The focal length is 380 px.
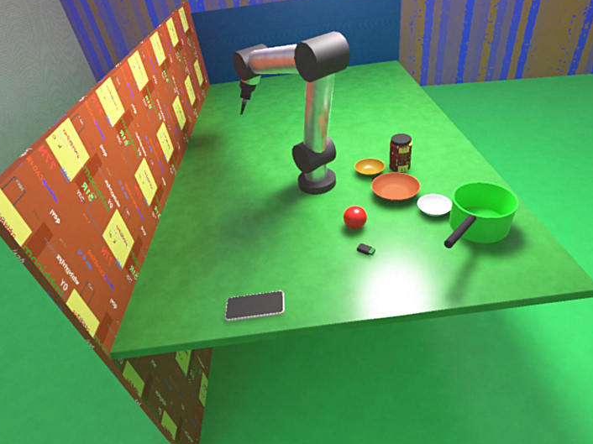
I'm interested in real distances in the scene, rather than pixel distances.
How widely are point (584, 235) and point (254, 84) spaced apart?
1888mm

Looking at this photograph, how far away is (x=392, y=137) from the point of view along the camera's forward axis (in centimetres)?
132.6

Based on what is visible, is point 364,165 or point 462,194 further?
point 364,165

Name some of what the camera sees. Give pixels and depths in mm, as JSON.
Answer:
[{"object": "jar", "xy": [400, 153], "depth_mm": 1312}, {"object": "bowl", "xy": [369, 167], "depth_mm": 1412}]

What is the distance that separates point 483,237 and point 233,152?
41.68 inches

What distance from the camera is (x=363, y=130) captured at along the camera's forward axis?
165.9 centimetres

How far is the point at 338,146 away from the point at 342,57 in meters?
0.589

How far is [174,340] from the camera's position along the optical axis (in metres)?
0.933

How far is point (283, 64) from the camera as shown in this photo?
3.759ft

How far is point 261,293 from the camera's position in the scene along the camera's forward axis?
100.1 centimetres

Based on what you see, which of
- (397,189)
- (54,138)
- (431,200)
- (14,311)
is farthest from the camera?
(14,311)

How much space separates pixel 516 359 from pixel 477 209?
77.5 centimetres

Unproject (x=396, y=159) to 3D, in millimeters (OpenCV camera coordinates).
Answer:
(358, -225, 1332)

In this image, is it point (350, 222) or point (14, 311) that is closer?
point (350, 222)

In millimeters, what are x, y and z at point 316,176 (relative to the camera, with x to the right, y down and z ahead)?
(69, -158, 1309)

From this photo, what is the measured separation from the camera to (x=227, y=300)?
1000 mm

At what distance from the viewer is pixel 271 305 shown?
0.967 metres

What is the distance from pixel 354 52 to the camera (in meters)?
2.297
